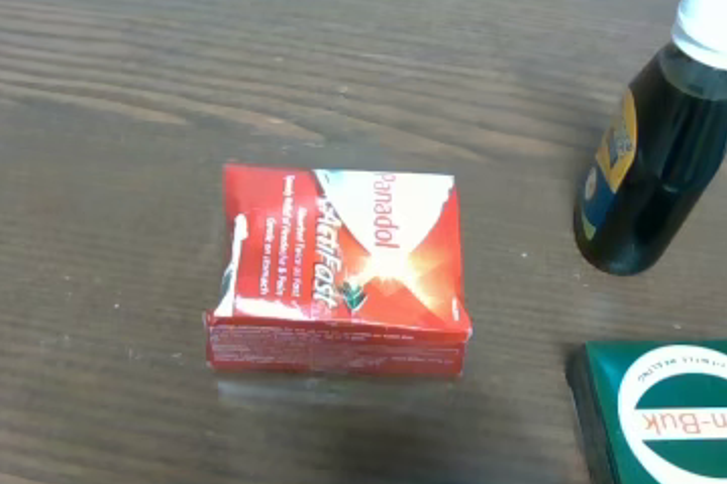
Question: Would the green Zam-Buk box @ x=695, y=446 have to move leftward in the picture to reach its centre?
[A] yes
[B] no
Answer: A

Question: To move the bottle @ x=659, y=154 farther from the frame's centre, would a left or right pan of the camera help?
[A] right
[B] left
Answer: B

